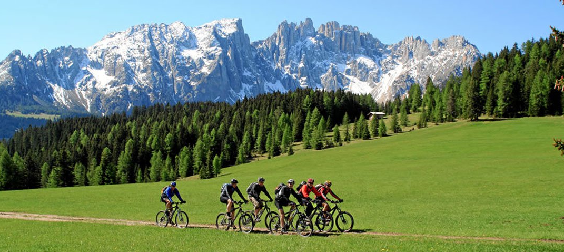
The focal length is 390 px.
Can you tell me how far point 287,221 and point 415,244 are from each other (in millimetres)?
7487

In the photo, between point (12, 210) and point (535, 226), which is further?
point (12, 210)

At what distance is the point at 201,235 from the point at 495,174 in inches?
1824

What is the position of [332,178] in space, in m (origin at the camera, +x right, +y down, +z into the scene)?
(7.96, 8.34, 61.42)

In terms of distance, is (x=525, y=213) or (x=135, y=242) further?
(x=525, y=213)

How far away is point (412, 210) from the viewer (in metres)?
34.7

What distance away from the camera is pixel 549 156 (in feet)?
207

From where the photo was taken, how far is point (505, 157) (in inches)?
2639

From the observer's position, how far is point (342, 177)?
6242 cm

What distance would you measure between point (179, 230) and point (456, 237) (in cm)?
1614

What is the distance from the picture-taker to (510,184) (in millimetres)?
45848

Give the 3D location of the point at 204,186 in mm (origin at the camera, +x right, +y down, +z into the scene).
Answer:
(-12718, 9928, 63651)

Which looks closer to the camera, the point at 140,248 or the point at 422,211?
the point at 140,248

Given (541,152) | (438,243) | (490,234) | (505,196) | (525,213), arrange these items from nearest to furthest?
1. (438,243)
2. (490,234)
3. (525,213)
4. (505,196)
5. (541,152)

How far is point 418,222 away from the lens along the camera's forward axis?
93.1ft

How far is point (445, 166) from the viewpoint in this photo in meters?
64.7

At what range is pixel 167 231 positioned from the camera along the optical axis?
79.2ft

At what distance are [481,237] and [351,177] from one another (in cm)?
3994

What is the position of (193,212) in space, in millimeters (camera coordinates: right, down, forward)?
(-8660, 8482, 38181)

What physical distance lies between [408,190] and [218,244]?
3389 centimetres

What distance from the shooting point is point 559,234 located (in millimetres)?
22137

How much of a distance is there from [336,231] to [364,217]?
29.2 feet

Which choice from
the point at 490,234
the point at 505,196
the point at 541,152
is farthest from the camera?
the point at 541,152
